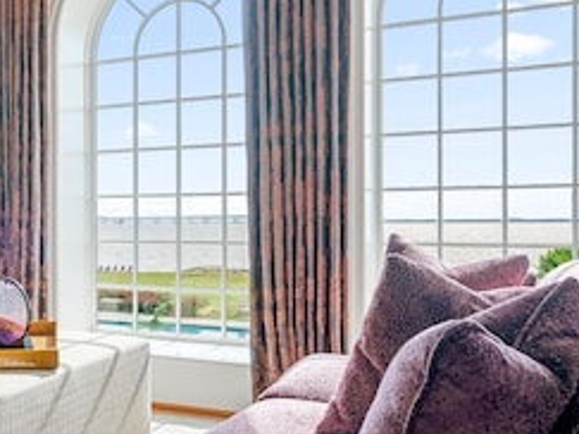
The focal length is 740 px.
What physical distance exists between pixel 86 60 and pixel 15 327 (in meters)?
2.54

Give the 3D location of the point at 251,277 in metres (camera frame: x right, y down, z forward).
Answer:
(-0.21, 0.31, 3.81)

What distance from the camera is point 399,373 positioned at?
154cm

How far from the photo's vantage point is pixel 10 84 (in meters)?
4.17

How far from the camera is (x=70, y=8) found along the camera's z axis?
4.24 metres

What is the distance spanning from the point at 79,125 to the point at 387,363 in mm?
3146

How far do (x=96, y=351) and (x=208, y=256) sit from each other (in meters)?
1.75

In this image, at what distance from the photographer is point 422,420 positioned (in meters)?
1.39

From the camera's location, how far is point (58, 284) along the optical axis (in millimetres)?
4191

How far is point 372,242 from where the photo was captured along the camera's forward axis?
3.89 metres

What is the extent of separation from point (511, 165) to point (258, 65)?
1.31 meters

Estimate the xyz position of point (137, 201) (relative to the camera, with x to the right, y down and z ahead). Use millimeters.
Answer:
(-951, -96, 4507)

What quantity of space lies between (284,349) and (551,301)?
2.34m

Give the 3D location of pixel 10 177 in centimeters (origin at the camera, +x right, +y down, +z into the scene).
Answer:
(-165, -23, 416)

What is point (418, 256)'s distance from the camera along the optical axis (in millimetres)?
2344

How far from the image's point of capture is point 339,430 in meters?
1.95

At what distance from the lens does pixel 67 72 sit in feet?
14.4
